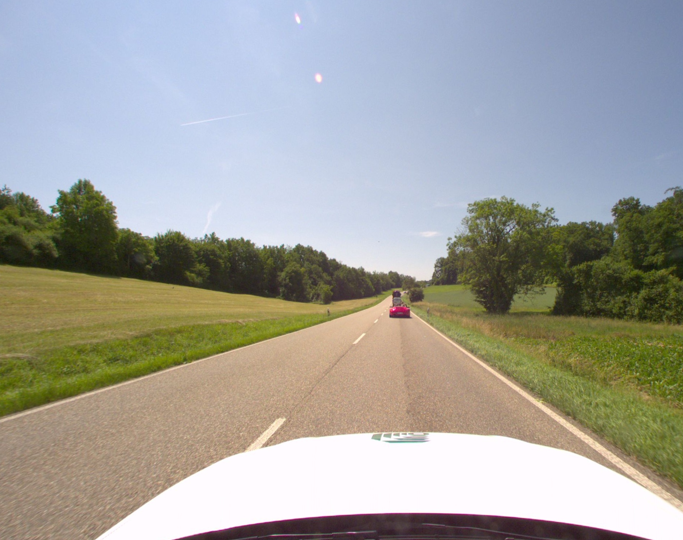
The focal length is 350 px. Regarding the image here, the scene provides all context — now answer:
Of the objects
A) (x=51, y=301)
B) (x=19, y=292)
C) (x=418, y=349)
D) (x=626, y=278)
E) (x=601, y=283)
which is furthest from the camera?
(x=601, y=283)

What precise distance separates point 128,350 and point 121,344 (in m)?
0.26

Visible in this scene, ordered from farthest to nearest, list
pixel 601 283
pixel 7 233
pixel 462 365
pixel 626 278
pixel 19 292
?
1. pixel 7 233
2. pixel 601 283
3. pixel 626 278
4. pixel 19 292
5. pixel 462 365

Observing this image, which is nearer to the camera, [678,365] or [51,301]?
[678,365]

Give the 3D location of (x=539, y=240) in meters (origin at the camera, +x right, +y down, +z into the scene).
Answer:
(30.47, -4.57, 50.29)

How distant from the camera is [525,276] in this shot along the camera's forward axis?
53.3 metres

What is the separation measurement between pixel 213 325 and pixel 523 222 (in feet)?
166

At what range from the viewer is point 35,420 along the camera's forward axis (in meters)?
5.11

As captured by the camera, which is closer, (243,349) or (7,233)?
(243,349)

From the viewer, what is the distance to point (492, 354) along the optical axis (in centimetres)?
856

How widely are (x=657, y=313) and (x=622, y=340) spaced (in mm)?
25168

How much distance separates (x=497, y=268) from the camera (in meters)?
55.5

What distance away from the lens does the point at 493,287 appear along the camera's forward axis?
5627cm

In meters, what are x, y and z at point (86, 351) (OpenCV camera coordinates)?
(-6.23, 2.05, 9.84)

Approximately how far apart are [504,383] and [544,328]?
91.4ft

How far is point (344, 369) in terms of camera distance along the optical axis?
25.6 ft

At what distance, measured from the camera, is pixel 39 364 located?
335 inches

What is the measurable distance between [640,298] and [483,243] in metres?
22.2

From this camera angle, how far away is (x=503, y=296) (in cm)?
5588

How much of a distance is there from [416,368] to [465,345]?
4.28 metres

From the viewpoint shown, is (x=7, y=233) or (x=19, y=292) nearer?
(x=19, y=292)

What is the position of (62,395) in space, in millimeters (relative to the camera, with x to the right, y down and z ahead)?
(-4398, 2011, 6338)

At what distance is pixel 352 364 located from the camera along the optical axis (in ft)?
27.5
